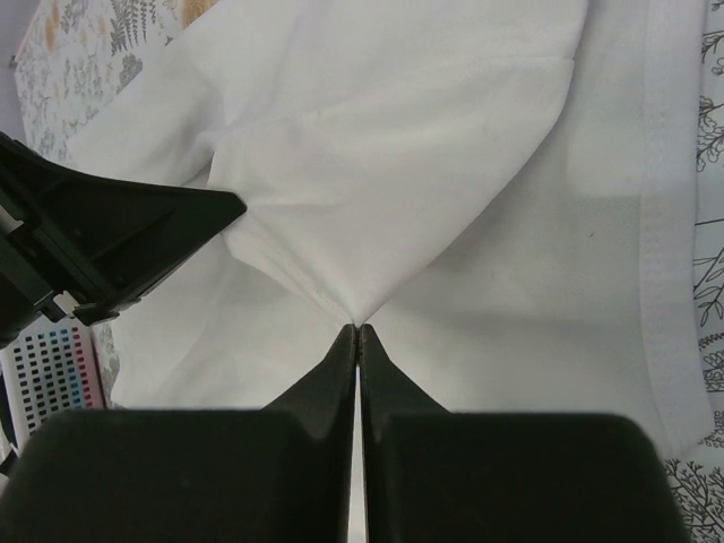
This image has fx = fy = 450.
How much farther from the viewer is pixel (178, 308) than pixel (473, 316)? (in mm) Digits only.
210
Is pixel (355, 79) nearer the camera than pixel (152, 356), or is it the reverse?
pixel (355, 79)
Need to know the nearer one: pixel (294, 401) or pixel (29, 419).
pixel (294, 401)
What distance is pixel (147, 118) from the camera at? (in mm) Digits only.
372
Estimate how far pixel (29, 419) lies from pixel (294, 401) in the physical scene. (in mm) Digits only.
613
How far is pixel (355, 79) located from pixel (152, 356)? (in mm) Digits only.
381
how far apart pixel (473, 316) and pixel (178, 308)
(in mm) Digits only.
301
